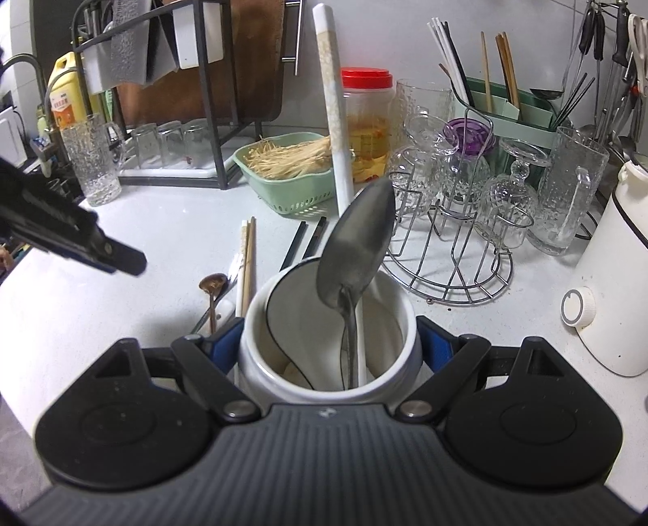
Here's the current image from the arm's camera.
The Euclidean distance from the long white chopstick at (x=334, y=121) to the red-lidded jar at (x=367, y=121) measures 0.33 m.
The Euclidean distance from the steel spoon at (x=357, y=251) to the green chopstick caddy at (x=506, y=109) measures 0.39 m.
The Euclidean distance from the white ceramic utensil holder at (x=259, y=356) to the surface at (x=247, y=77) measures 0.45 m.
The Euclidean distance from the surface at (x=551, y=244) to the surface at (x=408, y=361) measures 0.35 m.
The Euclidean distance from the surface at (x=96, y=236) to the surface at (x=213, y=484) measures 0.16 m.
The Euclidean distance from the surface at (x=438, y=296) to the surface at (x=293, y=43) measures 0.41 m.
